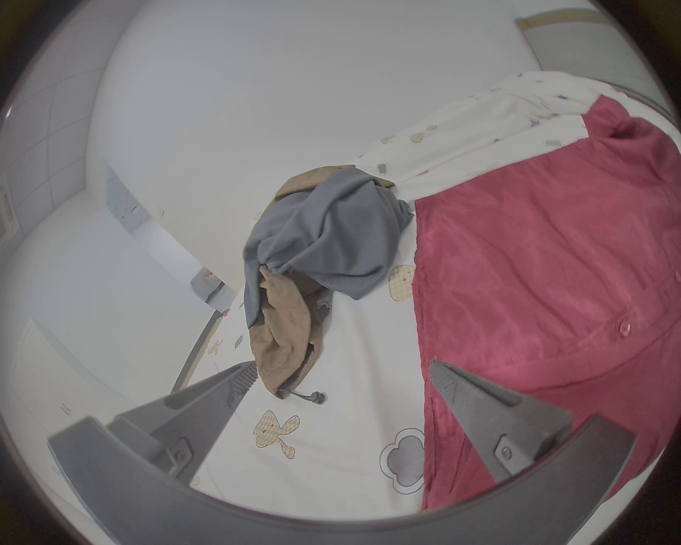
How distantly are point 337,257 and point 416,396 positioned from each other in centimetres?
17.4

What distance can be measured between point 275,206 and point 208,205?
3.990 ft

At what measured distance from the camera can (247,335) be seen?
39.6 centimetres

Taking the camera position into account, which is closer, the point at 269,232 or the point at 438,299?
the point at 438,299

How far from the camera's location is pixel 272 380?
8.16 inches

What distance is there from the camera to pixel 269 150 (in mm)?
846

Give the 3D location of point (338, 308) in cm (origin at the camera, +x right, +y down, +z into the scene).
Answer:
(-0.3, 4.8, 25.4)

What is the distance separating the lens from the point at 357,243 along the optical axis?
235 mm

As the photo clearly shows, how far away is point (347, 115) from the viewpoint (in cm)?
70.2

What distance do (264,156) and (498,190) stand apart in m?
1.078

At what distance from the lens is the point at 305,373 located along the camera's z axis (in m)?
0.207

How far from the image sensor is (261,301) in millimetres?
296

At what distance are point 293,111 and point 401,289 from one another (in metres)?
1.006

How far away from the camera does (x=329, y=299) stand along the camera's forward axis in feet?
0.916

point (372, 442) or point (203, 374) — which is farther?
point (203, 374)

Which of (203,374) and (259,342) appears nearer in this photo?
(259,342)

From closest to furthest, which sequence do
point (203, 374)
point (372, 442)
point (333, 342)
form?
point (372, 442) < point (333, 342) < point (203, 374)

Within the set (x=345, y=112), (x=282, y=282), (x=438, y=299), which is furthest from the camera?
(x=345, y=112)

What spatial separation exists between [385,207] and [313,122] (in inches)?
33.08

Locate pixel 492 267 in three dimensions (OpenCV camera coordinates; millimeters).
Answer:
(144, -6, 143)

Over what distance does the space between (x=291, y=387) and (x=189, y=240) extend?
176.3cm

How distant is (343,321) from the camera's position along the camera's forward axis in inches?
9.09

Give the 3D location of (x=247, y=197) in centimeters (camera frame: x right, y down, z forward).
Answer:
(-58.8, -48.7, 104.4)
